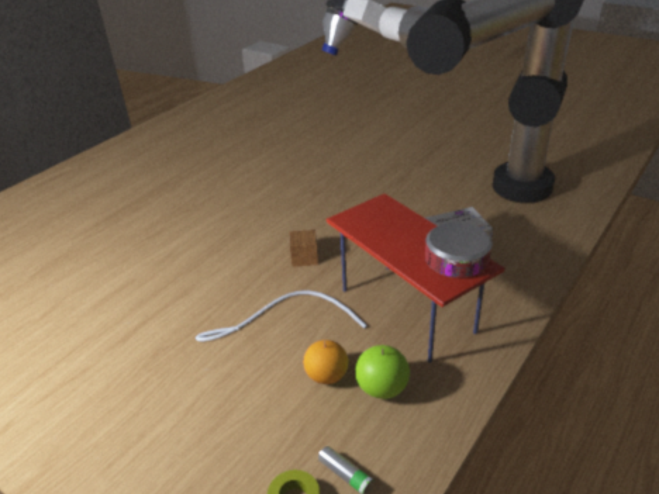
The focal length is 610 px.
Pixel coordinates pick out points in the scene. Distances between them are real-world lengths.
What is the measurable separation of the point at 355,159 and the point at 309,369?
0.64m

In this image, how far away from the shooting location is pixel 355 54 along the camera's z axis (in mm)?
1864

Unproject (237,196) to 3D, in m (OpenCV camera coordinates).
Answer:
(-0.184, -0.101, 1.229)

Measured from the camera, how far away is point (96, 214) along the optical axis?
1198mm

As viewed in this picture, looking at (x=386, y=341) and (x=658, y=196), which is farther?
(x=658, y=196)

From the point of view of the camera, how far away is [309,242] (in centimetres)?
101.3

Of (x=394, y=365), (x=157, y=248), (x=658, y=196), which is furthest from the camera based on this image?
(x=658, y=196)

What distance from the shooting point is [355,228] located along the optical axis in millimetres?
886

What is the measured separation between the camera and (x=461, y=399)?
78.9 cm

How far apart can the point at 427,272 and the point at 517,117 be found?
43.2cm

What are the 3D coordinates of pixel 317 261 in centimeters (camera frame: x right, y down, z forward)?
(-2.0, 2.4, 102.9)

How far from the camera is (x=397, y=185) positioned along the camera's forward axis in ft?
4.05

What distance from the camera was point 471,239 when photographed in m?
0.79

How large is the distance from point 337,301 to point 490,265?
10.04 inches

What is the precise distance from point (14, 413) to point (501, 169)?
926 millimetres

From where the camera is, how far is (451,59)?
35.70 inches

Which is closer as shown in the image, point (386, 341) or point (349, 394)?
point (349, 394)
